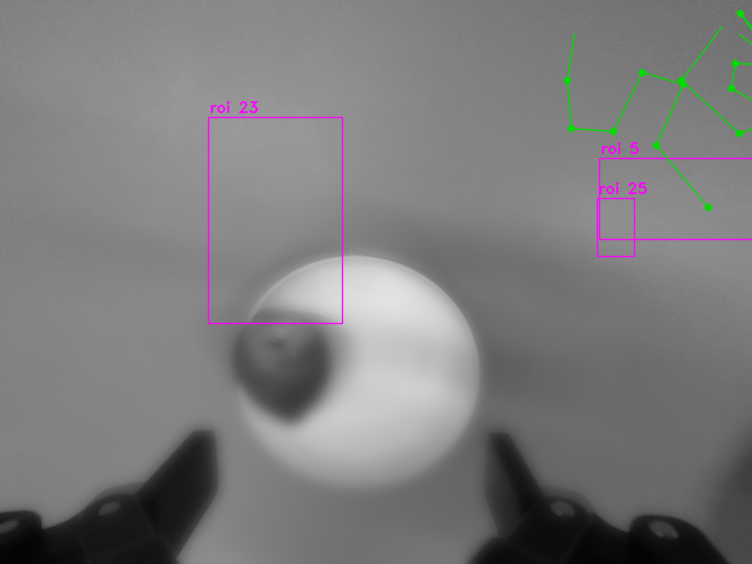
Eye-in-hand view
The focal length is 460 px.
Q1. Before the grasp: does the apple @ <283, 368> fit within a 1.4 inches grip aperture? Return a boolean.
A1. False

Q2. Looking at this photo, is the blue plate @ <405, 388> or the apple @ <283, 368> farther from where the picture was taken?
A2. The blue plate.

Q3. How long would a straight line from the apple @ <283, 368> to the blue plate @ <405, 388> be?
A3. 4.6 inches.

